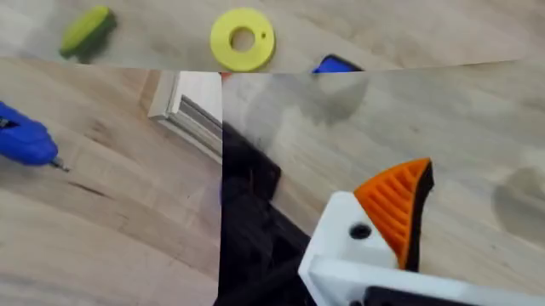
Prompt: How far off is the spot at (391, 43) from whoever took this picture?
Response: 16.9 inches

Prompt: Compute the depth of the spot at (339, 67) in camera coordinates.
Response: 15.7 inches

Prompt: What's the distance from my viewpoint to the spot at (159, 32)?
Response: 17.8 inches

